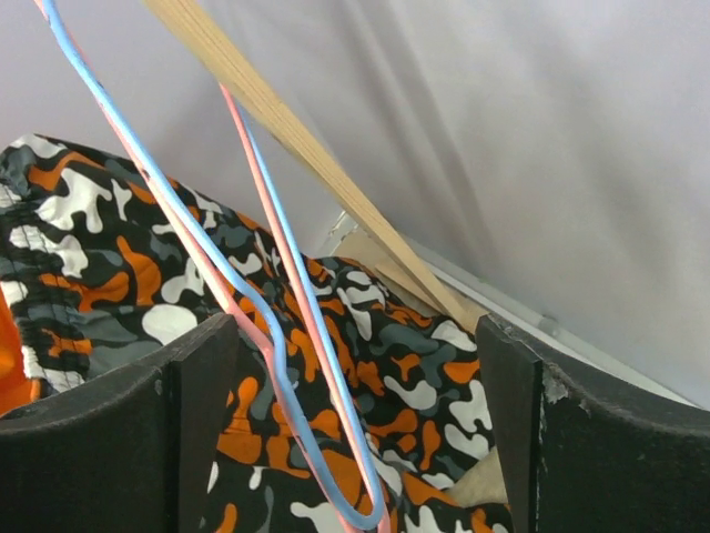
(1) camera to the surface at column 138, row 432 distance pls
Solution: ~0.085 meters
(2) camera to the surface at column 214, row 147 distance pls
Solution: ~0.536 meters
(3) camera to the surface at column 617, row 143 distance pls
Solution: ~0.238 meters
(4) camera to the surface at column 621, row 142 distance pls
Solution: ~0.236 meters
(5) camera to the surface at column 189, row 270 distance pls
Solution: ~0.316 meters
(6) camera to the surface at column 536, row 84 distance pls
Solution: ~0.241 meters
